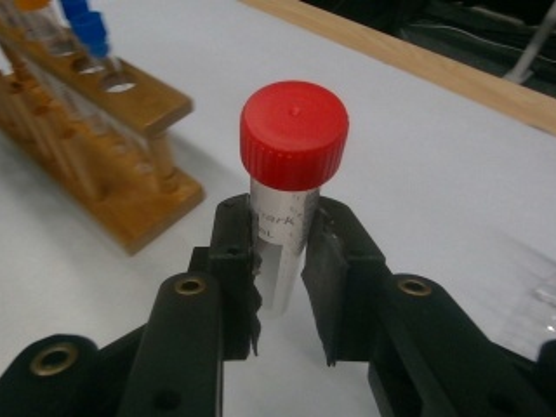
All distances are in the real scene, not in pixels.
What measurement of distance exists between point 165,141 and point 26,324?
0.132 meters

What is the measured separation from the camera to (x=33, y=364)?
5.2 centimetres

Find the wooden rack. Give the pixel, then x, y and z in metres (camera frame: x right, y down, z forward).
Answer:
[84, 112], at (-0.141, -0.070, 0.262)

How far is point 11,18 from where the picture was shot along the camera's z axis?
245 mm

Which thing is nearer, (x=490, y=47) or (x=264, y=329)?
(x=264, y=329)

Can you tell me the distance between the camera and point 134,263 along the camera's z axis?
0.766 feet

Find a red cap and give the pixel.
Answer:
(294,134)

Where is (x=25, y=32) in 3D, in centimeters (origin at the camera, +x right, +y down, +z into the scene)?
(-16.8, -11.8, 23.5)

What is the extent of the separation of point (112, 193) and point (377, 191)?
190 millimetres

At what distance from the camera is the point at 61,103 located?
291 millimetres

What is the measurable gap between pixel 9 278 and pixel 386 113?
1.048ft

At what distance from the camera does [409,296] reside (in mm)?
71

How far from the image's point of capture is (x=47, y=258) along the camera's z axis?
0.231 meters

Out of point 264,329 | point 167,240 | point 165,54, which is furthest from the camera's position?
point 165,54

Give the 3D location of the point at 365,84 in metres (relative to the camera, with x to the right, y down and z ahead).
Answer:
(0.084, -0.121, 0.377)

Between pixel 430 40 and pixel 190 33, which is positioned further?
pixel 430 40

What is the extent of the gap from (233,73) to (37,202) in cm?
21.9

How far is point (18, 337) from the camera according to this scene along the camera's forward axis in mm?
197

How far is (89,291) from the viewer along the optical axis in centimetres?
21.9
